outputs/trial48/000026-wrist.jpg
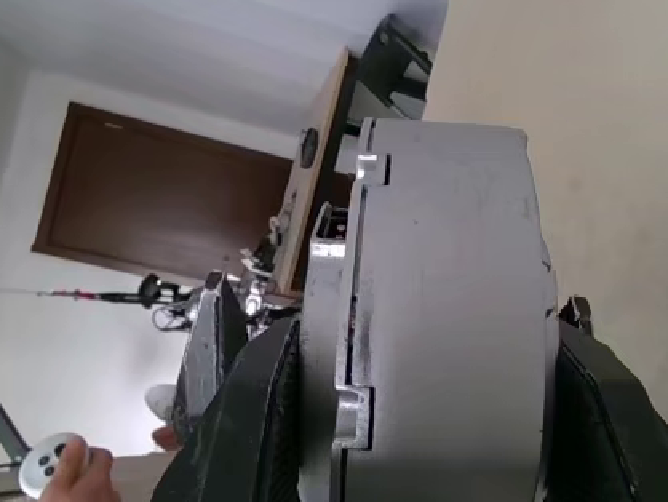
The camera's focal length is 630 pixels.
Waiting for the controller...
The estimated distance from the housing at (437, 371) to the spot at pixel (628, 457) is 2.3 cm.
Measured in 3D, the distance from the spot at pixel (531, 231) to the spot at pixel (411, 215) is 1.6 cm.
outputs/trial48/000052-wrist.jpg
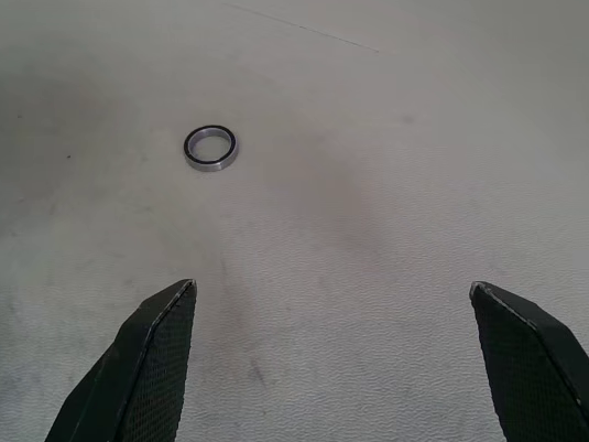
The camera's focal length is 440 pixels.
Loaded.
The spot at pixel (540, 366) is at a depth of 7.4 cm.
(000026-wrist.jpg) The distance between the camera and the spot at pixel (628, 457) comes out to 6.7 cm.
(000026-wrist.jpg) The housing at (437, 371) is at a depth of 7.5 cm.
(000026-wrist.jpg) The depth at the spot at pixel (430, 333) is 7.7 cm.
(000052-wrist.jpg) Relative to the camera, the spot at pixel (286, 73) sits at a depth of 19.8 cm.
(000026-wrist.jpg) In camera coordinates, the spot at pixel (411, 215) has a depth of 8.5 cm.
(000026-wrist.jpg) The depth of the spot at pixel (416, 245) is 8.2 cm.
